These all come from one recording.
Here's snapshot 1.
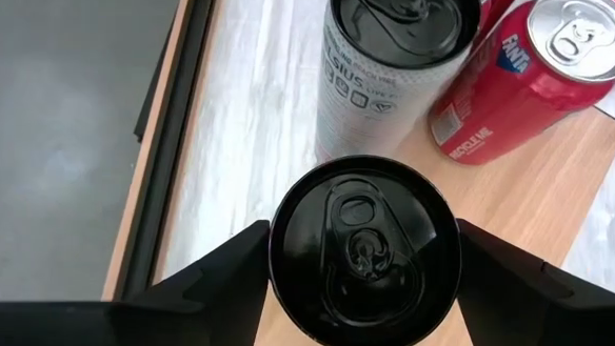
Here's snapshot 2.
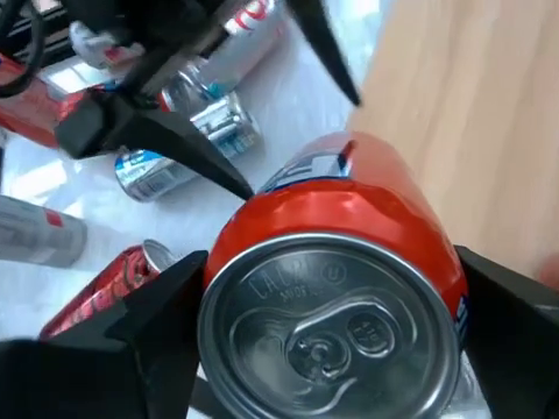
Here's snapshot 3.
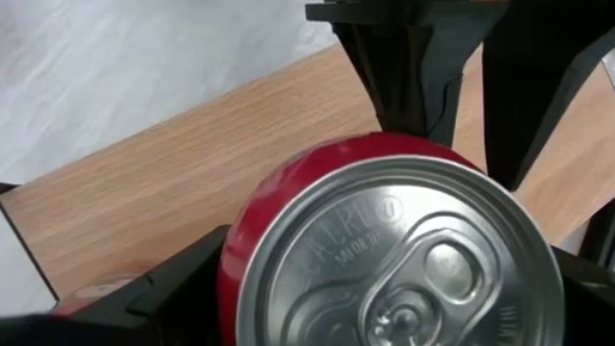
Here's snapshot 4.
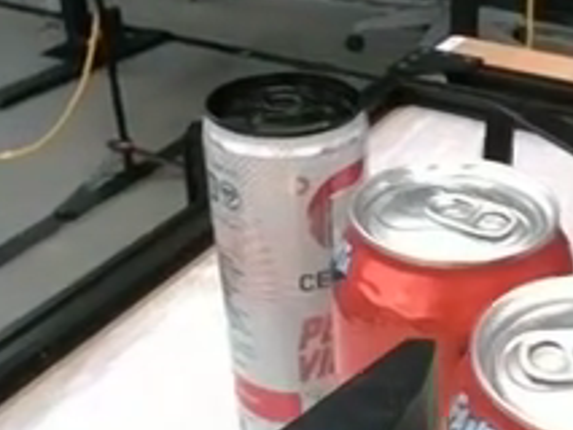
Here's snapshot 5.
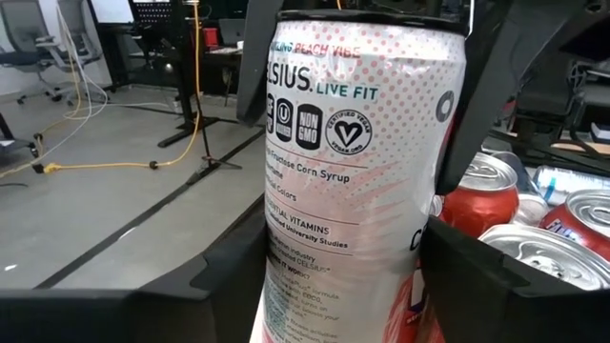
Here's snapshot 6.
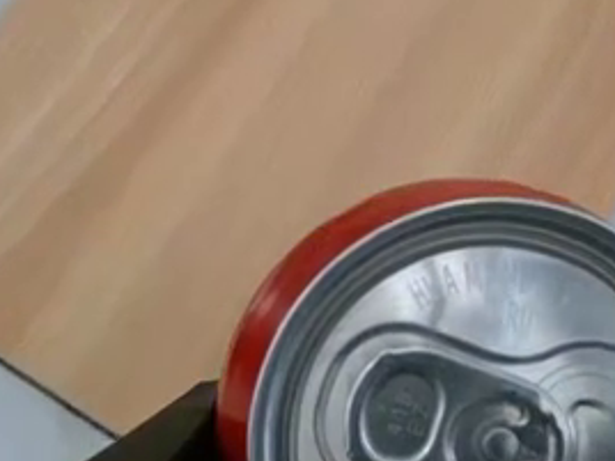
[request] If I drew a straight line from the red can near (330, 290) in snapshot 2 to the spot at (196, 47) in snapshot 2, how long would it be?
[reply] roughly 16.1 cm
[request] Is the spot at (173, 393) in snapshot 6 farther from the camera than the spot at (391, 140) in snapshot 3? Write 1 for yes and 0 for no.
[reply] 1
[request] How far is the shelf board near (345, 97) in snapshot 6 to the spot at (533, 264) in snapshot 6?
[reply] roughly 15.6 cm
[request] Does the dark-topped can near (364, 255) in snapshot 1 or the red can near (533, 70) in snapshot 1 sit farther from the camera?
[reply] the red can
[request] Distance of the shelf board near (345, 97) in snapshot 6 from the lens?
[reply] roughly 23.6 cm
